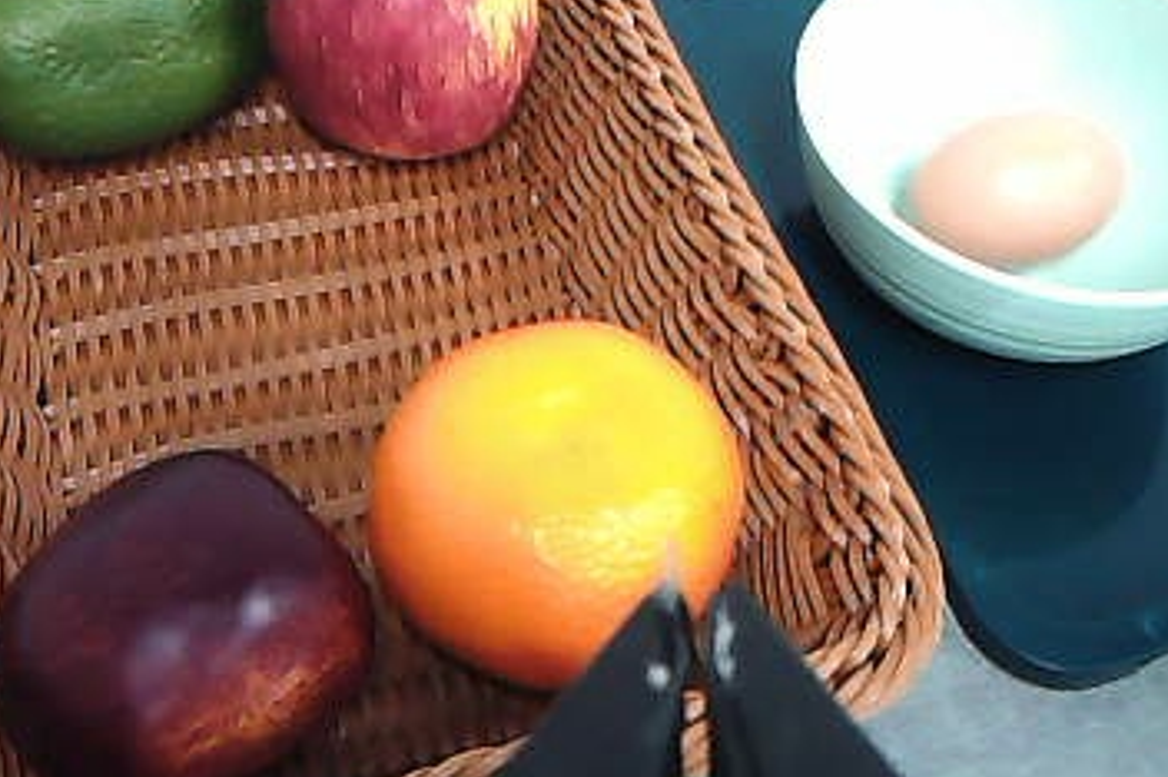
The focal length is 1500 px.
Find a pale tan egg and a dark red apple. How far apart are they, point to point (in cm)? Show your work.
Pale tan egg: at (1017, 190), depth ≈ 42.4 cm
Dark red apple: at (184, 632), depth ≈ 26.2 cm
Offset across the image ≈ 19.7 cm
Depth offset = 42.4 − 26.2 = 16.2 cm
Total distance = √(offset across the image² + depth offset²) = √(19.7² + 16.2²) = 25.5 cm
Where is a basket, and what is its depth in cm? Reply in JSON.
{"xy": [38, 327], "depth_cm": 36.7}
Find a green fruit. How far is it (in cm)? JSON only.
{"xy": [87, 41], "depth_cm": 37.1}
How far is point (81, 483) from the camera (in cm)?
34.3
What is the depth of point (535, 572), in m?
0.283
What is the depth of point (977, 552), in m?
0.370
